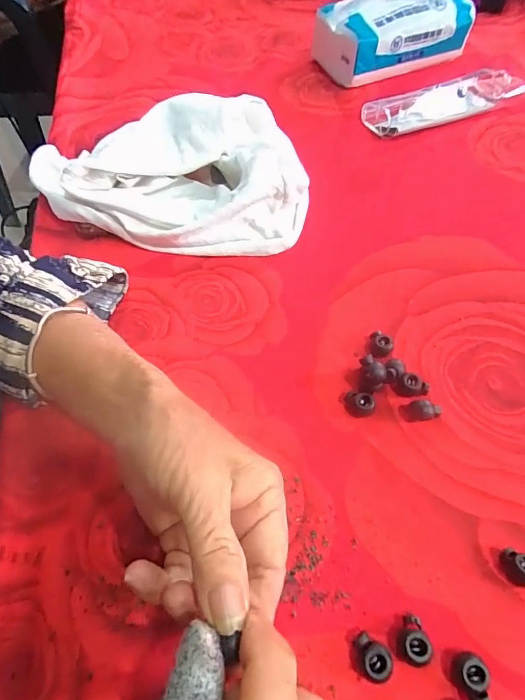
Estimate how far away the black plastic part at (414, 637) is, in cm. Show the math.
Edges: (402, 616), (427, 665)
Physical size ≈ 2.6 cm
Size in pixels = √((427 - 402)² + (665 - 616)²) = 55 px
Focal length ≈ 410 px
Distance = focal length · physical size / size in pixels = 410 · 2.6 / 55 = 19.4 cm
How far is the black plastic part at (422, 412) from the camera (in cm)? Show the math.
Edges: (400, 414), (440, 407)
Physical size ≈ 2.5 cm
Size in pixels = √((440 - 400)² + (414 - 407)²) = 41 px
Distance = focal length · physical size / size in pixels = 410 · 2.5 / 41 = 25.0 cm
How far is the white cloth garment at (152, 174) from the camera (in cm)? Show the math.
Edges: (29, 177), (309, 177)
Physical size ≈ 24.0 cm
Size in pixels = 309 - 29 = 280 px
Distance = focal length · physical size / size in pixels = 410 · 24.0 / 280 = 35.1 cm
